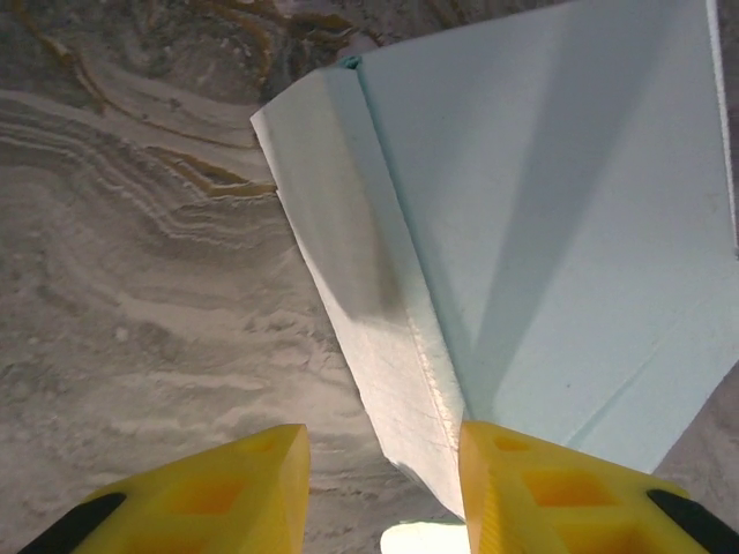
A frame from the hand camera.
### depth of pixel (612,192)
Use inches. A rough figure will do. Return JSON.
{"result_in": 5}

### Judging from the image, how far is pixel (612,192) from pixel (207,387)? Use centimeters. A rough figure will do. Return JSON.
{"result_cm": 11}

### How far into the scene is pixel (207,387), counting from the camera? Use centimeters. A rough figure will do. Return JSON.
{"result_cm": 10}

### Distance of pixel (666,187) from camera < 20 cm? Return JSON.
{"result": true}

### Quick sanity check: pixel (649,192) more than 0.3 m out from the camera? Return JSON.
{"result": false}

